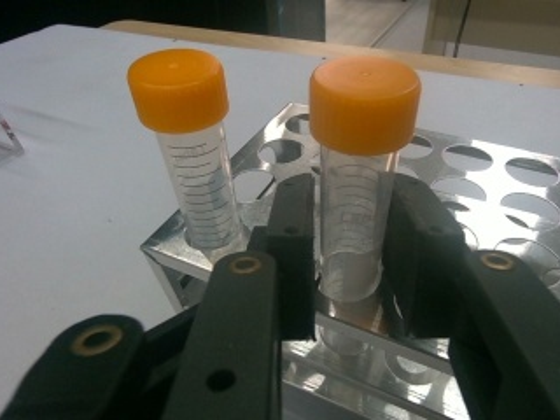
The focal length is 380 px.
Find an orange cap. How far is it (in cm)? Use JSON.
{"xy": [175, 76], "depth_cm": 8.1}
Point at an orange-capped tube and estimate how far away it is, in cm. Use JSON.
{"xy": [364, 88], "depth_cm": 5.9}
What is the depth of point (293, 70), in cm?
39.1
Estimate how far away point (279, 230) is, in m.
0.076
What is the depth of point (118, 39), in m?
0.475
